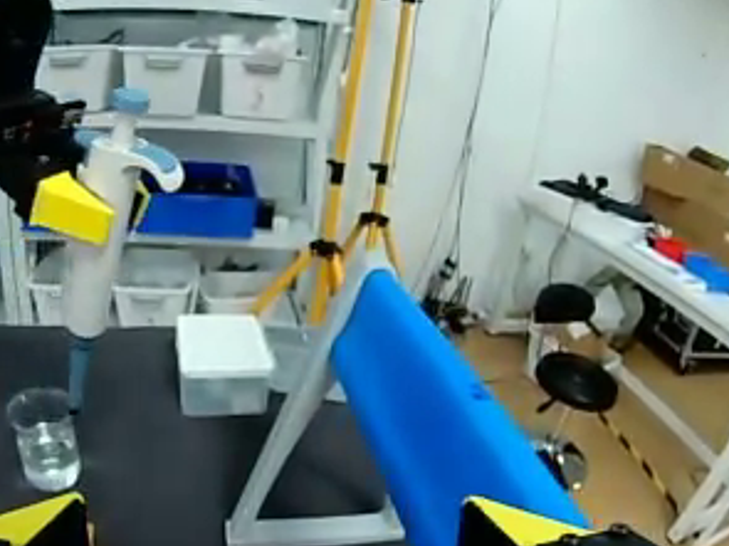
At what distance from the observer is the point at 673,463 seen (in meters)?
1.885

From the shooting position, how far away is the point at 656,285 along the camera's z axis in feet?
5.547

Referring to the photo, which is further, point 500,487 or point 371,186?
point 371,186

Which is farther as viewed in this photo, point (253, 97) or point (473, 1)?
point (473, 1)

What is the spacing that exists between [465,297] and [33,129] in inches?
108.67

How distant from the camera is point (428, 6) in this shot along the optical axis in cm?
224.9

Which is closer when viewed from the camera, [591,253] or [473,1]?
[473,1]

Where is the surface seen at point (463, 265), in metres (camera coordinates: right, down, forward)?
(0.547, -0.046, 2.851)

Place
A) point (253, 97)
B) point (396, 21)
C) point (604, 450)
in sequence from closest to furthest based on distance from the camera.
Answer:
1. point (253, 97)
2. point (604, 450)
3. point (396, 21)

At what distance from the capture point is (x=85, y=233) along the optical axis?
0.222m

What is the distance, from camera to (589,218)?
6.768 ft

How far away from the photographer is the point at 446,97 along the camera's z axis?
2.441 meters

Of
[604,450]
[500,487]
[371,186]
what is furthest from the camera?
[371,186]

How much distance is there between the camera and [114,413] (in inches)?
20.78

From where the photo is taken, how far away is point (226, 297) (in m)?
2.130

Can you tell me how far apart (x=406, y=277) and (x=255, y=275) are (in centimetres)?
88.3

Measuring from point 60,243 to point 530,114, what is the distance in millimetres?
2406

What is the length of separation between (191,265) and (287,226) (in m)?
0.440

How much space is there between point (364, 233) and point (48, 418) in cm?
205.8

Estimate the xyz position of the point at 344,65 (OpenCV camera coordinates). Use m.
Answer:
(-0.047, -0.698, 1.660)

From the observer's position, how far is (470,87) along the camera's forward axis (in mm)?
2461

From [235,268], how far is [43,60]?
1.218m

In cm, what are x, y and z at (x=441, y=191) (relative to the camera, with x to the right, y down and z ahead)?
(39.3, -41.4, 261.5)
